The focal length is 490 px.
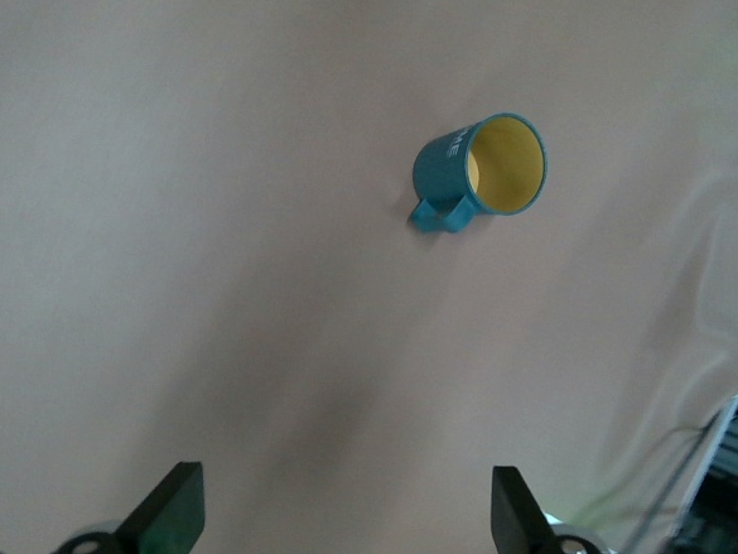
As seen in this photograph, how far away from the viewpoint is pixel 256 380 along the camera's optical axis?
423 mm

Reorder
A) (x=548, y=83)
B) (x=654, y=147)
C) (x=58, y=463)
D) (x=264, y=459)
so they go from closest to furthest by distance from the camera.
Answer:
1. (x=58, y=463)
2. (x=264, y=459)
3. (x=548, y=83)
4. (x=654, y=147)

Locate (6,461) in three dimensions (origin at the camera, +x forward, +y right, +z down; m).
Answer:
(0.358, -0.265, 0.135)

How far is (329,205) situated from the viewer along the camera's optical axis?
436 millimetres

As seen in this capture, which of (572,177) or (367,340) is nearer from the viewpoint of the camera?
(367,340)

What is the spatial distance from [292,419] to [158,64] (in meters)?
0.31

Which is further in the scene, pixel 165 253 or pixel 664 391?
pixel 664 391

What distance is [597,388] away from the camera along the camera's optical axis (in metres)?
0.58

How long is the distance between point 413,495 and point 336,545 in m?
0.09

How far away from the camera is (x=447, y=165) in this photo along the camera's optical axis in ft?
1.33

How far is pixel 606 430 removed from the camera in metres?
0.59

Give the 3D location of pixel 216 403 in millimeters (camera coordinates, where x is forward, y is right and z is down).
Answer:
(412, -129, 107)

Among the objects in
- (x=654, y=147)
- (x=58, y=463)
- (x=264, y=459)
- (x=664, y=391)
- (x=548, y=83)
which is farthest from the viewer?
(x=664, y=391)

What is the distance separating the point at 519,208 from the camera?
1.326ft

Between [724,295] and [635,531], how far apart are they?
1.124 feet

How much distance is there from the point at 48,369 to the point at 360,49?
36.1 cm

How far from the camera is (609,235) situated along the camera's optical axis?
0.57 meters

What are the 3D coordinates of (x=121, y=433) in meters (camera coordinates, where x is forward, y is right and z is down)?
(0.386, -0.196, 0.124)

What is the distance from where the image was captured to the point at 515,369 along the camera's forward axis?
52.8 cm

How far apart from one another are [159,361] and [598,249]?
47.7cm

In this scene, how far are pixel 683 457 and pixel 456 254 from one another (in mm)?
469

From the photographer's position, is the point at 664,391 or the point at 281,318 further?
the point at 664,391

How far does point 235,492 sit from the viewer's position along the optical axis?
0.42 m
